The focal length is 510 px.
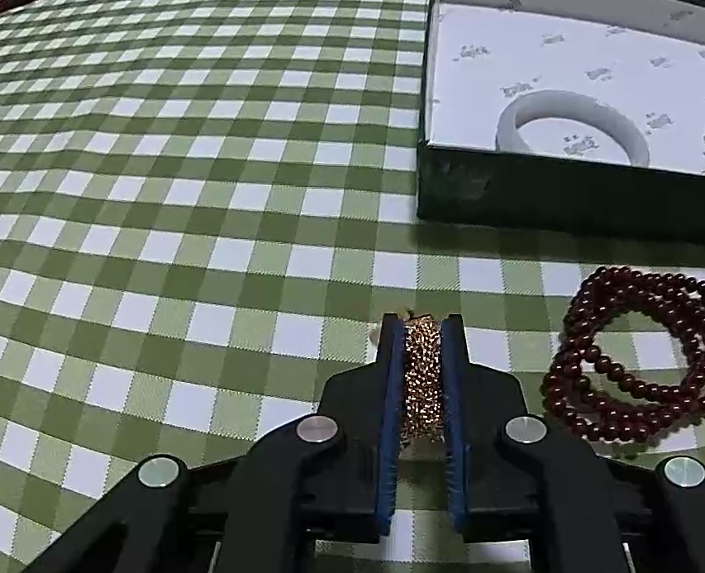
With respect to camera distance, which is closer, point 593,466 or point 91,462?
point 593,466

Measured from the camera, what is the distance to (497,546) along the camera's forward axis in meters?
0.116

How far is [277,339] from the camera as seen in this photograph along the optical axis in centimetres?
15.5

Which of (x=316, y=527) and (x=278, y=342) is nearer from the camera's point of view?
(x=316, y=527)

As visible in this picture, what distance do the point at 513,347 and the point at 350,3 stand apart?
257 millimetres

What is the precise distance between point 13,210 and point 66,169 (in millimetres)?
32

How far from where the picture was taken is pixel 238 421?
0.460 feet

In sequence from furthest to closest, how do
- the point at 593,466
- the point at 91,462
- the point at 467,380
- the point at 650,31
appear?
the point at 650,31 → the point at 91,462 → the point at 467,380 → the point at 593,466

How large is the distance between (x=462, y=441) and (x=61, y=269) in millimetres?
163

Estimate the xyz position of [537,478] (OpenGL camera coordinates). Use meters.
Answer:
(0.026, -0.029, -0.067)

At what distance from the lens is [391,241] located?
0.177 m

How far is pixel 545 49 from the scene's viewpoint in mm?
255

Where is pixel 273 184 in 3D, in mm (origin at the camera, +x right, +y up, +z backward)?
(-31, 39, -195)

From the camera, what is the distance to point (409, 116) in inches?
8.68

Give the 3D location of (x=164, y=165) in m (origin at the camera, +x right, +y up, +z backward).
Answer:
(-0.083, 0.049, -0.206)

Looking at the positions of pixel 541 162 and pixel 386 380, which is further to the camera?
pixel 541 162

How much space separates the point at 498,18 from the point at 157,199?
0.764 ft

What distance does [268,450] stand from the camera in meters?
0.073

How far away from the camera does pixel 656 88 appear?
233 mm

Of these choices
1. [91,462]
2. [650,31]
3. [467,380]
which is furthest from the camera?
[650,31]

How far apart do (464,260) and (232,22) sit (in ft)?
0.745

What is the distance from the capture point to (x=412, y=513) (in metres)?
0.123

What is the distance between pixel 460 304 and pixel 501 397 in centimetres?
7.7
